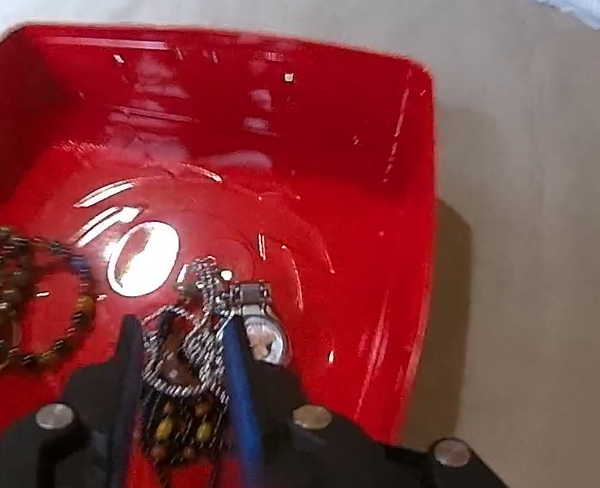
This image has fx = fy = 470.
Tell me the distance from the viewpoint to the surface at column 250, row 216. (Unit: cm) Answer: It's roughly 23.4 cm from the lens.
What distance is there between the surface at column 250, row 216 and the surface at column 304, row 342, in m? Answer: 0.072 m or so.
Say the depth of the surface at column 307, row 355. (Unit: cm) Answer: That's 19.5 cm.
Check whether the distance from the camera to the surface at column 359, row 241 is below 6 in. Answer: No
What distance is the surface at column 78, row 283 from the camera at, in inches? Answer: Maybe 8.0 in.
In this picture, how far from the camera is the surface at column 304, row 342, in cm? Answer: I'd estimate 19.8 cm.
